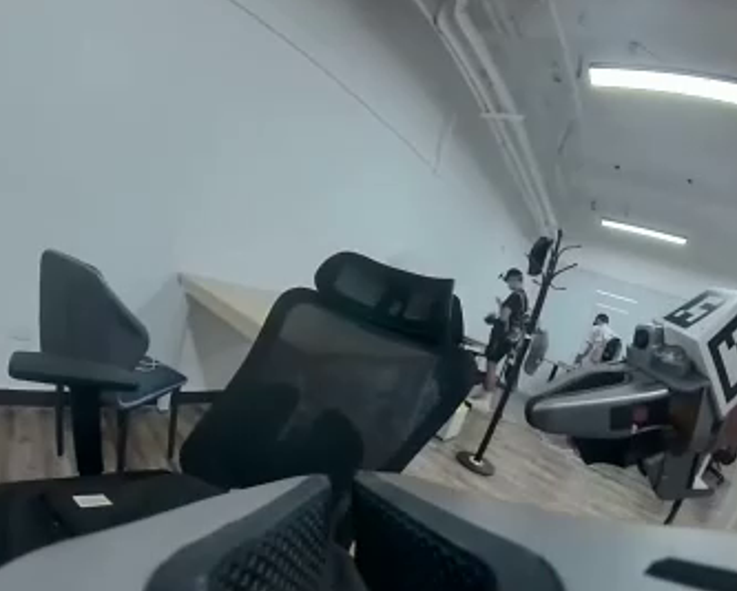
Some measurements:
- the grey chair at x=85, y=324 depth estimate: 73 cm
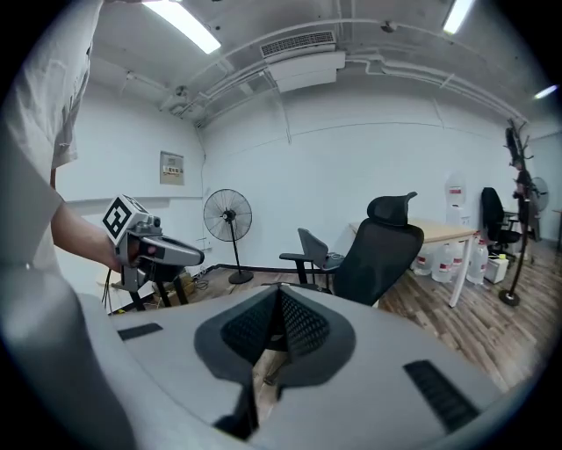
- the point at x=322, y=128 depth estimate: 166 cm
